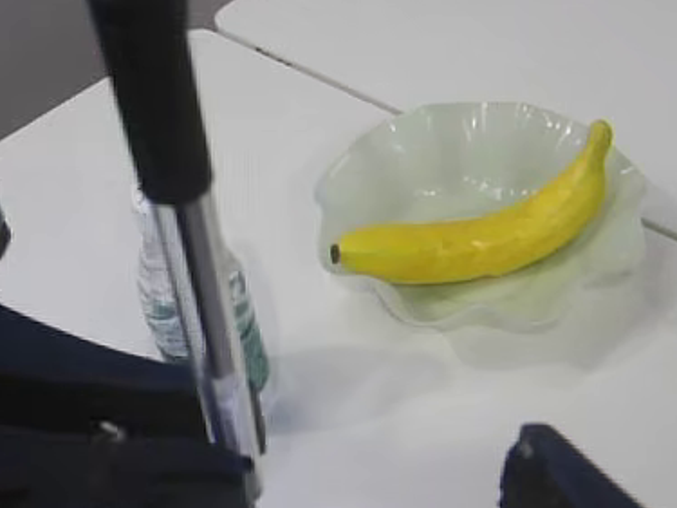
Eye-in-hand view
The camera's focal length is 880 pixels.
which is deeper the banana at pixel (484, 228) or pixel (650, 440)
the banana at pixel (484, 228)

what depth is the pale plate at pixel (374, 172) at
65.4 centimetres

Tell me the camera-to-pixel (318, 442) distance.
53.9 centimetres

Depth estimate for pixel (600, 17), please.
83.5 centimetres

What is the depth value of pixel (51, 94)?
146.1 centimetres

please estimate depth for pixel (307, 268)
64.8 centimetres

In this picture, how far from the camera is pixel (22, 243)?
70.8 centimetres

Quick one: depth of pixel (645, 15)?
82.7 centimetres

